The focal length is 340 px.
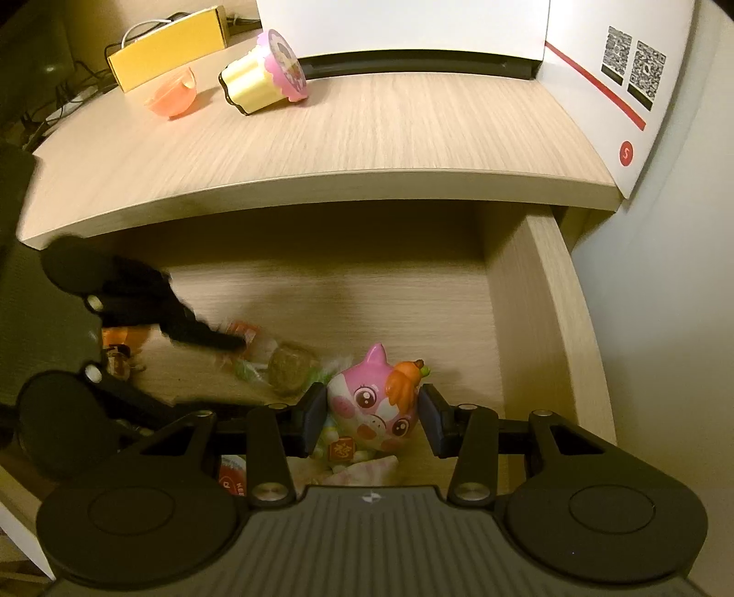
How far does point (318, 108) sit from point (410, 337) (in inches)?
6.10

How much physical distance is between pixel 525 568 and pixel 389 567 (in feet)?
0.064

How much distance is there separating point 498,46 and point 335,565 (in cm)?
27.0

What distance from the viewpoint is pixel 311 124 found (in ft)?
0.538

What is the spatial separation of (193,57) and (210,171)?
426mm

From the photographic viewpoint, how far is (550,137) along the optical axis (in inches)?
5.61

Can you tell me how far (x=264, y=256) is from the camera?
27.1 centimetres

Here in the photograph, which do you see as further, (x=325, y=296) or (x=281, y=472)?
(x=325, y=296)

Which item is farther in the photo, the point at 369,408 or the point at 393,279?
the point at 393,279

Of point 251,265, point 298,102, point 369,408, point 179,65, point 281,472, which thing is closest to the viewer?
point 281,472

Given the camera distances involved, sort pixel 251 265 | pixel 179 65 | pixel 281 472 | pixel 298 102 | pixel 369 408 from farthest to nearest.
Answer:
pixel 179 65 > pixel 251 265 > pixel 298 102 > pixel 369 408 > pixel 281 472

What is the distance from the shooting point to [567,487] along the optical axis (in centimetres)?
5.1

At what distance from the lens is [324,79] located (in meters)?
0.208

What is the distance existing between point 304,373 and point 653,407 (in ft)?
0.635

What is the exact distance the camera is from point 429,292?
23.5 cm

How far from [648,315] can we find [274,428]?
16.1 centimetres

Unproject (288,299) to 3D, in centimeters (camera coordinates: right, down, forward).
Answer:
(-6.2, -1.1, 24.5)

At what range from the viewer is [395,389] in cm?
13.5

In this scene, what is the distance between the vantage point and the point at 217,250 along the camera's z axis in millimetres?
282

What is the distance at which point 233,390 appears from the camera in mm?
210

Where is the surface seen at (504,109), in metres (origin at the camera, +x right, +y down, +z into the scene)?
(0.075, -0.117, 0.161)

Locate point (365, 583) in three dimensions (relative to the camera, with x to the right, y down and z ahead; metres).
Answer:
(-0.001, 0.036, 0.036)
